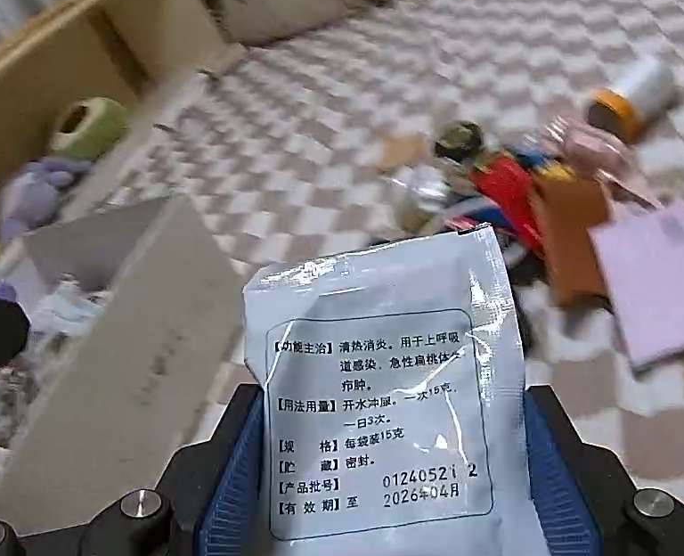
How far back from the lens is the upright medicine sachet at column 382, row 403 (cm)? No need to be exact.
~11 centimeters
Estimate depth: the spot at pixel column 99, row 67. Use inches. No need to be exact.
~44 inches
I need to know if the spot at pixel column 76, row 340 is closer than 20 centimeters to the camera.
no
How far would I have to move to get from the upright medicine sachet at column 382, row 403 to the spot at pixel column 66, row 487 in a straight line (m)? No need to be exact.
~0.25 meters
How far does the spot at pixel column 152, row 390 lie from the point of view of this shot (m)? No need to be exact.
~0.35 meters
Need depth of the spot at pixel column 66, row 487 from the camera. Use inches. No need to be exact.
~11 inches
